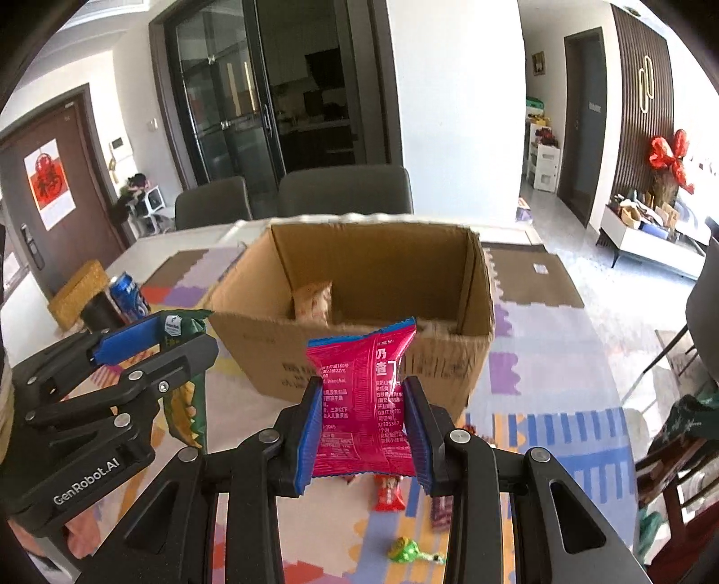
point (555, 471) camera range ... 5 centimeters.
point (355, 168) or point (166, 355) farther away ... Point (355, 168).
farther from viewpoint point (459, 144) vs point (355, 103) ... Point (355, 103).
